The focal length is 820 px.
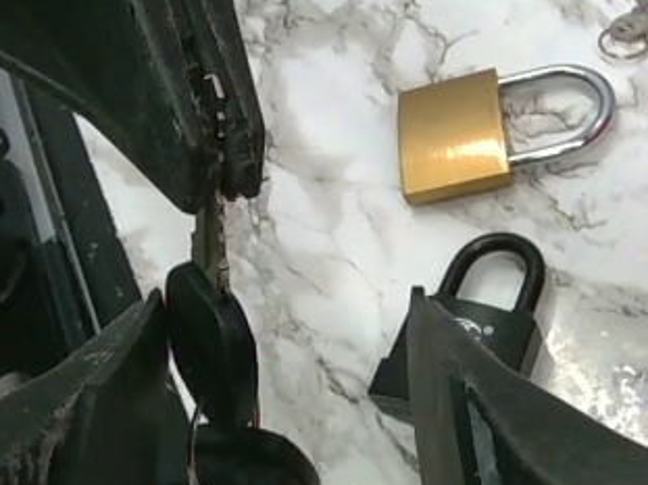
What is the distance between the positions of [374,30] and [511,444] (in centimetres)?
41.1

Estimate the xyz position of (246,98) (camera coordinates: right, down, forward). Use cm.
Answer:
(-1.1, -2.0, 11.4)

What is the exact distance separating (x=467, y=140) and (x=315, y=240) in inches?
3.48

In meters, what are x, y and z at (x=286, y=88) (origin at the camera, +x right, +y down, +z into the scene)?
(-0.022, -0.090, 0.473)

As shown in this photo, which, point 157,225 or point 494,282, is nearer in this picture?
point 494,282

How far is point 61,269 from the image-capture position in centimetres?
47.0

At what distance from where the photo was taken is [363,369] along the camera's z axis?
1.165ft

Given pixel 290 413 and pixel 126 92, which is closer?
pixel 126 92

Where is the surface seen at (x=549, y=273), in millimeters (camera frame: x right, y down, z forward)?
(94, 13, 343)

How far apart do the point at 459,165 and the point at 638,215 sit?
0.263 feet

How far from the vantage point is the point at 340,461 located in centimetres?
33.7

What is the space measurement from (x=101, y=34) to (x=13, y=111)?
0.50 meters

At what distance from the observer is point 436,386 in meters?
0.11

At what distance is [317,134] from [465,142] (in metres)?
0.10

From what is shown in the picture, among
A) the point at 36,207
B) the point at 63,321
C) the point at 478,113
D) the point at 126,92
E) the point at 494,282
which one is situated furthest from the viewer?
the point at 36,207

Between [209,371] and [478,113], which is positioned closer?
[209,371]

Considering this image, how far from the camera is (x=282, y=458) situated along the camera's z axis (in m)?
0.14

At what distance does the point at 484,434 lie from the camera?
8.7 cm

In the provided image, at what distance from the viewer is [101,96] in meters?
0.13

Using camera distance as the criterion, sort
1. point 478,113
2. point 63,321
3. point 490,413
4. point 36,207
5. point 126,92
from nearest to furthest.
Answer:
point 490,413
point 126,92
point 478,113
point 63,321
point 36,207

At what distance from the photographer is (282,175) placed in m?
0.44

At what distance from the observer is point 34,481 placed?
0.08 m

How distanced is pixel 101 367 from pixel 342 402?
0.25 m
